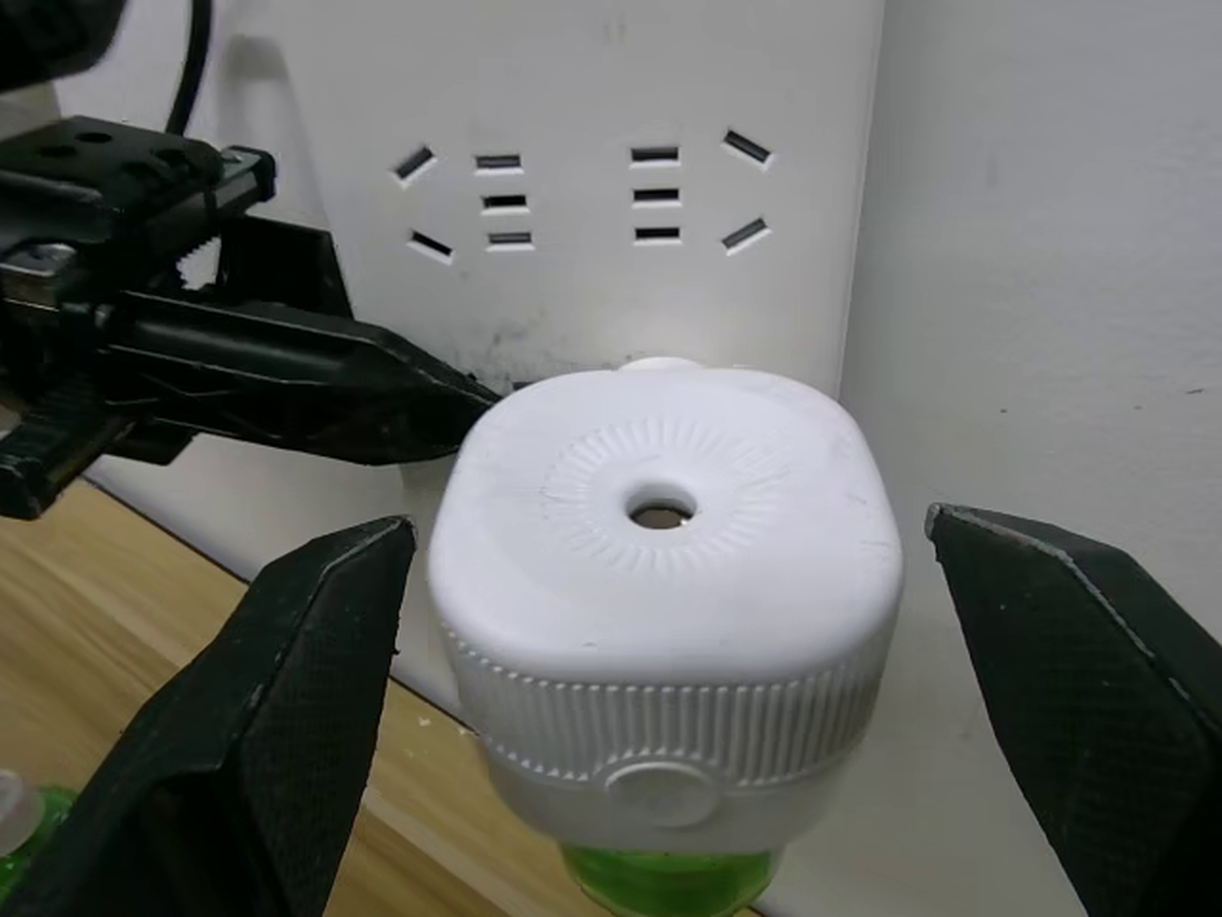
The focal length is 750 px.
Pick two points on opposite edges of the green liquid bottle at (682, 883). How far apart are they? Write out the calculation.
Real span ≈ 3.4 cm
Edge pixels: (576, 880), (767, 887)
Span in pixels = √((767 − 576)² + (887 − 880)²) = 191 px
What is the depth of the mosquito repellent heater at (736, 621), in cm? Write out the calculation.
Real span ≈ 5.5 cm
Edge pixels: (459, 693), (903, 579)
Span in pixels = √((903 − 459)² + (693 − 579)²) = 458 px
Distance = focal length × real span / span in pixels = 750 × 5.5 / 458 = 9.0 cm
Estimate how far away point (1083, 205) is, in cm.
13.0
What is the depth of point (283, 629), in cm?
6.8
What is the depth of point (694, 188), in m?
0.12
